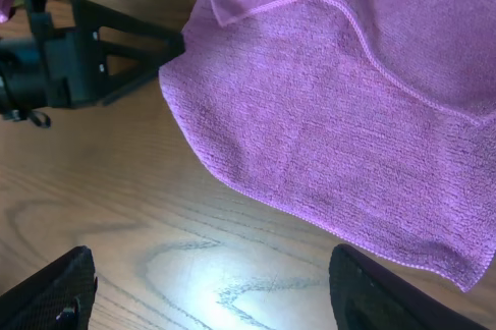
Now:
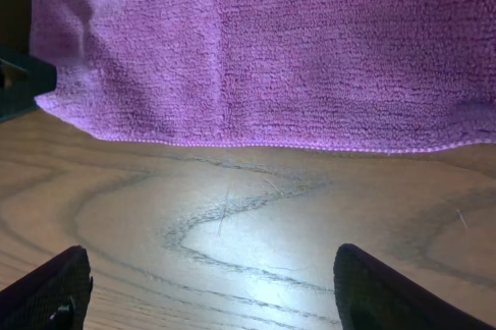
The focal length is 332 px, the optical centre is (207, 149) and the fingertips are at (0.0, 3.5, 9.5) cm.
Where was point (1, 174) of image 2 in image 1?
[91, 214]
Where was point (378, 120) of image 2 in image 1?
[378, 232]
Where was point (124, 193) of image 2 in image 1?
[194, 253]
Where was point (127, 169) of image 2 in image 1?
[202, 236]
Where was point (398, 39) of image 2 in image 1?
[409, 188]
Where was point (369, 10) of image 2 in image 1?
[397, 162]
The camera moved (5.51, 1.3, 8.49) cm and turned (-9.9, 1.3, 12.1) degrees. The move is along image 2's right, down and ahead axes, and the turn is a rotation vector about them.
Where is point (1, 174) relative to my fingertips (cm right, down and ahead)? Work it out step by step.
Match in image 1: (91, 214)
Lens distortion: small
Without the rotation = (91, 214) rotated by (9.9, -1.3, -12.1) degrees = (95, 180)
Disparity in x = 95 - 1 = 94 px
Pixels from centre = 95 - 207 = -112 px
Depth = (focal length * move right - pixels from centre * move ahead) / disparity = (332 * 5.51 - (-112) * 8.49) / 94 = (1829.32 - (-950.88)) / 94 = 2780.2 / 94 = 29.6 cm
Right of the camera: about -18.6 cm
Down from the camera: about 2.3 cm
From the fingertips = (right, down, depth) - fingertips = (-18.6, 2.3, 29.6) - (0.0, 3.5, 9.5) = (-18.6, -1.2, 20.1) cm
Between the fingers? no
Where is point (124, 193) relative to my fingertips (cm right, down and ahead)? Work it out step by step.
Match in image 1: (194, 253)
Lens distortion: small
Without the rotation = (194, 253) rotated by (9.9, -1.3, -12.1) degrees = (202, 194)
Disparity in x = 202 - 124 = 78 px
Pixels from centre = 202 - 207 = -5 px
Depth = (focal length * move right - pixels from centre * move ahead) / disparity = (332 * 5.51 - (-5) * 8.49) / 78 = (1829.32 - (-42.45)) / 78 = 1871.77 / 78 = 24.0 cm
Right of the camera = (x - centre x) * depth / focal length = (124 - 207) * 24.0 / 332 = -6.0 cm
Down from the camera = (y - centre y) * depth / focal length = (193 - 149) * 24.0 / 332 = 3.2 cm
From the fingertips = (right, down, depth) - fingertips = (-6.0, 3.2, 24.0) - (0.0, 3.5, 9.5) = (-6.0, -0.3, 14.5) cm
Between the fingers? no
